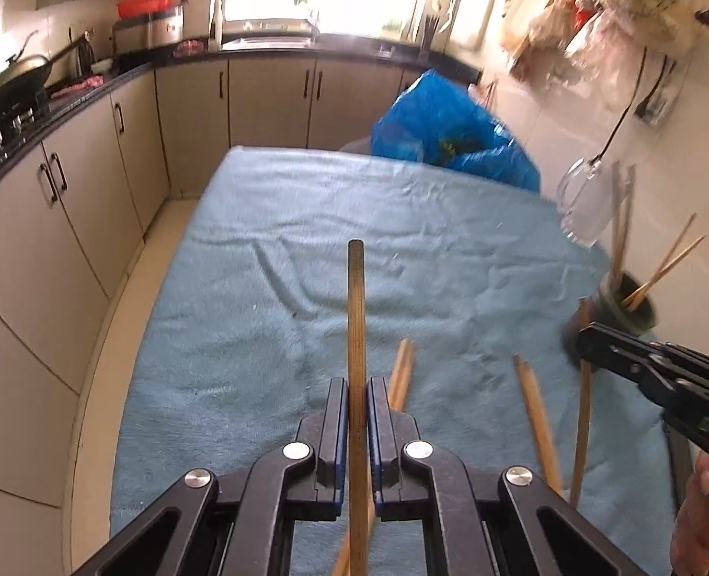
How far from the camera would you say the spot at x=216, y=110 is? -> about 1176 millimeters
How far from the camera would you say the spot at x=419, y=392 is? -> about 250 millimeters
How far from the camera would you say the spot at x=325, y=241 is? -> about 351 millimeters
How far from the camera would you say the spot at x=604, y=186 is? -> about 399 millimeters
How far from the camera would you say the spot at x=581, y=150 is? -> about 645 millimeters
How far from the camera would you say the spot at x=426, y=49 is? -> about 1387 millimeters
